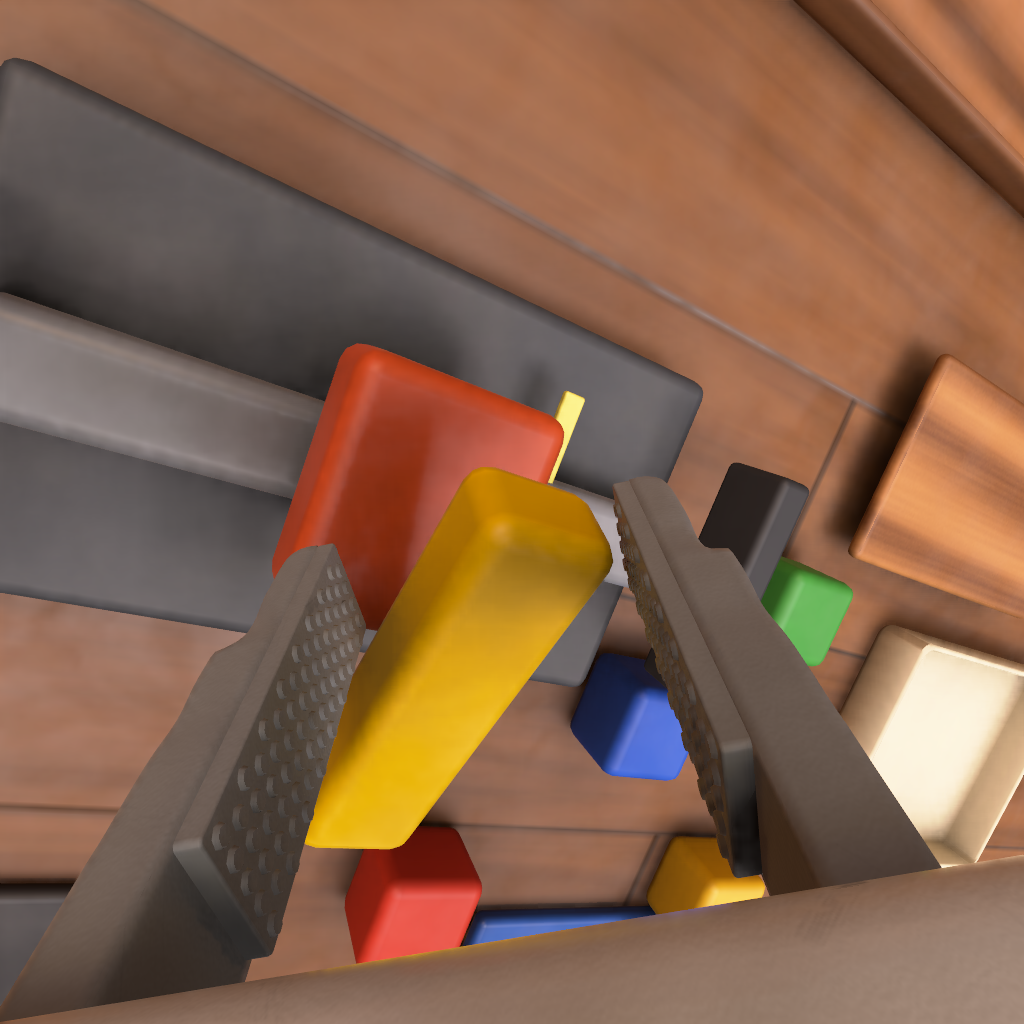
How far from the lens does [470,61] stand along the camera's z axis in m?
0.22

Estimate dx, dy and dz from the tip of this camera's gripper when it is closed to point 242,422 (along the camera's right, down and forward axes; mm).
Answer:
(-67, -30, 33)

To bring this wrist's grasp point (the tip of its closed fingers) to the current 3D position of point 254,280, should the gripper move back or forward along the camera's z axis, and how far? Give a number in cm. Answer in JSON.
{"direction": "forward", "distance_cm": 4.6}

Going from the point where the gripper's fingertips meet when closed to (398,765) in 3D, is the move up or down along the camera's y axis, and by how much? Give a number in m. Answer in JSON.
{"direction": "down", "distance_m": 0.047}

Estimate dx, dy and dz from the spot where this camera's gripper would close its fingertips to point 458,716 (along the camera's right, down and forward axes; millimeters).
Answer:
(-4, 35, -14)

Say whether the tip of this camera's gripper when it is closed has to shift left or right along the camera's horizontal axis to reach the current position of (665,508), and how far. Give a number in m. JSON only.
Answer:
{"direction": "right", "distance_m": 0.033}

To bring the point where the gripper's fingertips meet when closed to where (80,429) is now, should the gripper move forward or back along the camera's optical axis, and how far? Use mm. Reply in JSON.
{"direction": "forward", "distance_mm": 19}

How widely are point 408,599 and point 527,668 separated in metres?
0.03

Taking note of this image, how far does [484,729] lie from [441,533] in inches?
1.76

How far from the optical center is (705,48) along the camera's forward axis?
0.25 metres

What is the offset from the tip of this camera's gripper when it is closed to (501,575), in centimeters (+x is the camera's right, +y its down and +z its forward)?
(0.4, 0.5, -3.5)

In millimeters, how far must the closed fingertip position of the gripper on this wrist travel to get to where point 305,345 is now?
98

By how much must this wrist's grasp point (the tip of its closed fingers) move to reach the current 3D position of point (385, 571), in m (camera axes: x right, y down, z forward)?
(-0.026, 0.009, 0.022)

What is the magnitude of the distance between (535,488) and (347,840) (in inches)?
3.71

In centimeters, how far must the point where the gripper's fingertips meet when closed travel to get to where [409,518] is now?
2.9

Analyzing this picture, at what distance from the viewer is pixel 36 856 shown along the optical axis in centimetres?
24.1

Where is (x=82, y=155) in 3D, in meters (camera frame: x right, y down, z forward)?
(-0.109, -0.091, 0.168)

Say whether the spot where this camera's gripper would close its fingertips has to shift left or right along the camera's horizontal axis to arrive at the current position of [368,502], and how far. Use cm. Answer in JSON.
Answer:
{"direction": "left", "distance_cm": 2.9}

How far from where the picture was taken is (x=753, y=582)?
236 millimetres

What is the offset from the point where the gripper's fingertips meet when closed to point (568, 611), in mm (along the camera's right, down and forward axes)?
(17, 12, -25)
